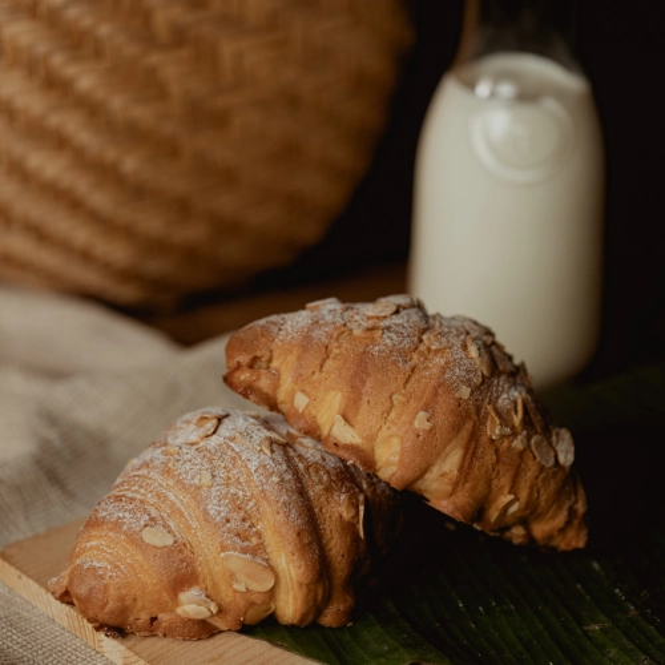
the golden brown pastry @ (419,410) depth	52.4 cm
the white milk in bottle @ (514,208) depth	70.6 cm
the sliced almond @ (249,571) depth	51.2 cm
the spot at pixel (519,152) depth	69.6 cm
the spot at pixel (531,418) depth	55.0 cm
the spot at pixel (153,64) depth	76.2 cm
